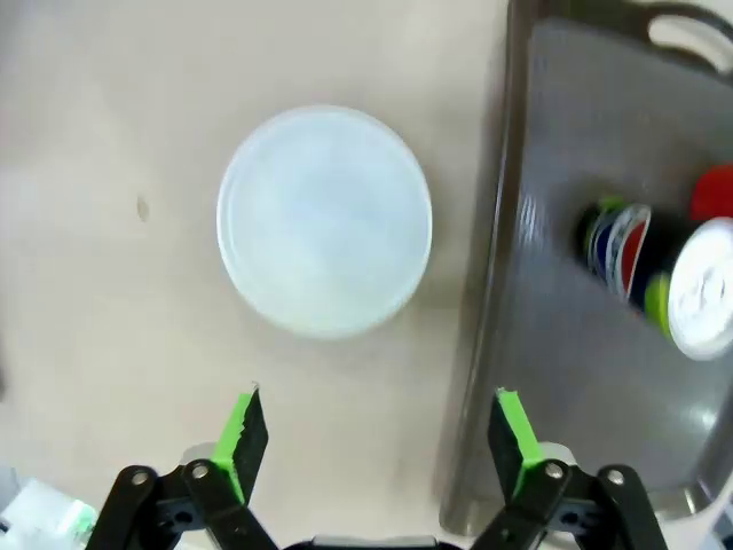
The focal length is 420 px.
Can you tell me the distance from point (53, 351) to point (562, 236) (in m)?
0.441

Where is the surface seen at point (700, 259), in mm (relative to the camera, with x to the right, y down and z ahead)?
(124, -9, 123)

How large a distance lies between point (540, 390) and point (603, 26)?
0.248 meters

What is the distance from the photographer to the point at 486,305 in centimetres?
25.4

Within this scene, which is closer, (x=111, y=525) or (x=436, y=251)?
(x=111, y=525)

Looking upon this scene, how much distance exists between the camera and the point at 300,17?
0.722ft

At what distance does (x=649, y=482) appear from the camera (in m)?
0.288

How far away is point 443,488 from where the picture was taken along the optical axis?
0.303m

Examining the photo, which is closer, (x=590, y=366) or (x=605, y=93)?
(x=605, y=93)

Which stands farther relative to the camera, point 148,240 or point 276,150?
point 148,240

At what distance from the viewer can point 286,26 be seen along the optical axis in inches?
8.75

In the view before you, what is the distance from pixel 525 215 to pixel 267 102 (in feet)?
0.570

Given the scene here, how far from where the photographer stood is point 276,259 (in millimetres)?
253

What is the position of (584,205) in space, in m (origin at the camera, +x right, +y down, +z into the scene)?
(0.132, -0.049, 0.232)

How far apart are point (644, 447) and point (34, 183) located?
1.856ft

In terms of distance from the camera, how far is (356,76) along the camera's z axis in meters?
0.228

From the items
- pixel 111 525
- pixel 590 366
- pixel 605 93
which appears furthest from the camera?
pixel 590 366

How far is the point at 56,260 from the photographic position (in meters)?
0.285

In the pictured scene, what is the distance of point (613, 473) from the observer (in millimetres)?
83

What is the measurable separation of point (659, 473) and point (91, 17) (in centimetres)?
61.9

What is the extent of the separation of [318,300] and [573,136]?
18.6 centimetres

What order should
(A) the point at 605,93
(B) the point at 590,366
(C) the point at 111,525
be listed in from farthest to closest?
(B) the point at 590,366, (A) the point at 605,93, (C) the point at 111,525

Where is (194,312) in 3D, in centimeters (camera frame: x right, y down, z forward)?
(-12.9, 2.0, 28.2)
